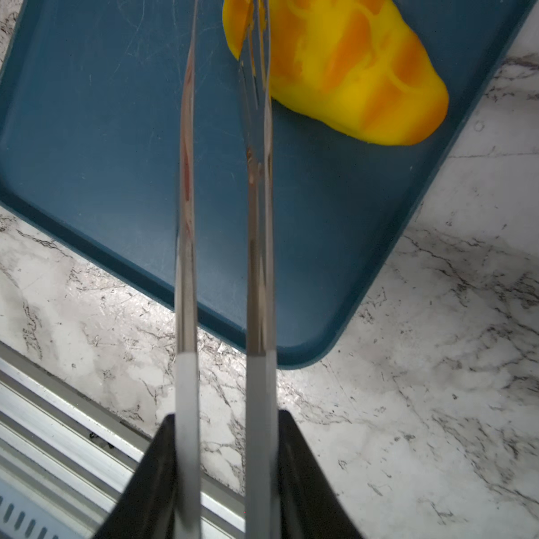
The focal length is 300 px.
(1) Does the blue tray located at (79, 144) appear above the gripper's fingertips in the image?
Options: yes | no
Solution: yes
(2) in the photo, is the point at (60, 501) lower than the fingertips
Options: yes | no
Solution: yes
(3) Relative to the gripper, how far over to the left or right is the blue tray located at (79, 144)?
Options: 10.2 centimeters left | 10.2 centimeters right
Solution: 10.2 centimeters left
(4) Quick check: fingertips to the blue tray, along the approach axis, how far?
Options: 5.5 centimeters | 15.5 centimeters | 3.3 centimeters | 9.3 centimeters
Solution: 15.5 centimeters
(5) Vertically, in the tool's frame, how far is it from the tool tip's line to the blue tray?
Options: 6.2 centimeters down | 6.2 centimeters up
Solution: 6.2 centimeters up
